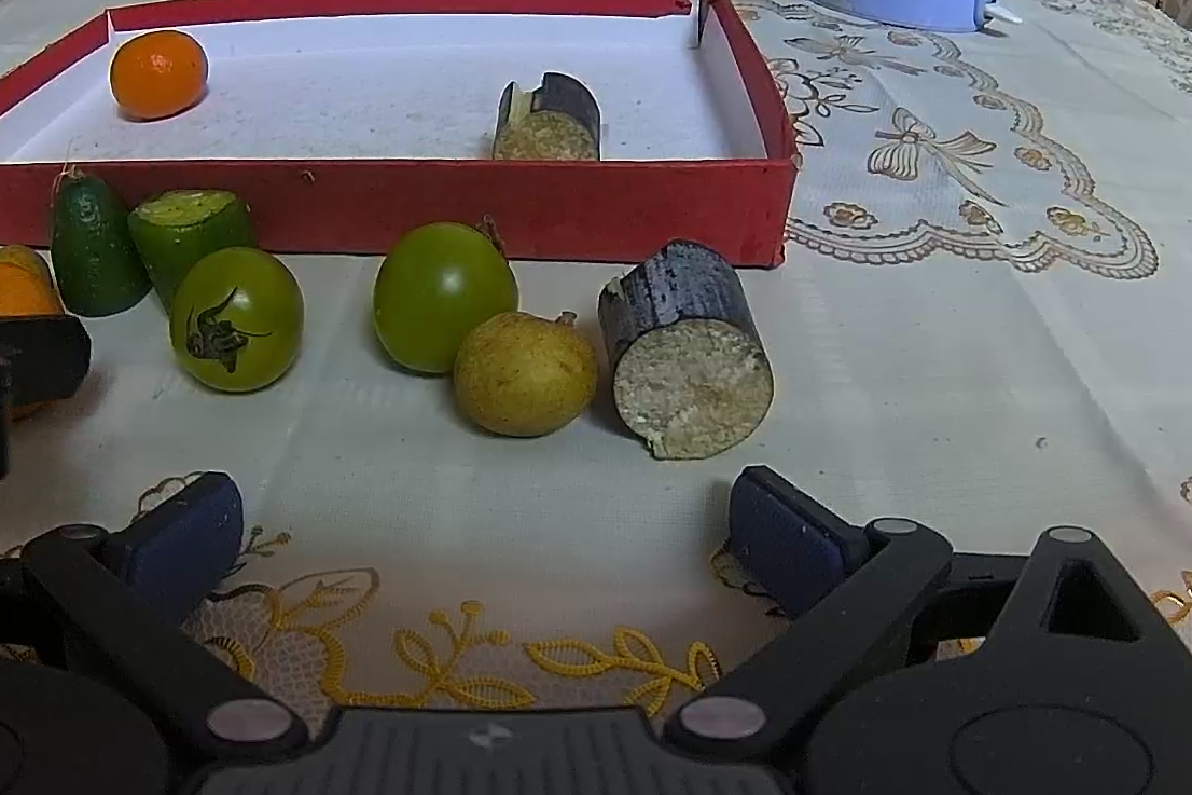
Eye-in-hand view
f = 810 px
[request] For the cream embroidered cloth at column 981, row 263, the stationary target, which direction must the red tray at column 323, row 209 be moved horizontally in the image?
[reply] right
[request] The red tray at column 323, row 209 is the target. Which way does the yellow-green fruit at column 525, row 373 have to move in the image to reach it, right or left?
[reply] left
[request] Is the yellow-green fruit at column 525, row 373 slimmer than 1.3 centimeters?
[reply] no
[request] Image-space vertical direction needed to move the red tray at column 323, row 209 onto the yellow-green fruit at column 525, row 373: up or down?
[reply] down
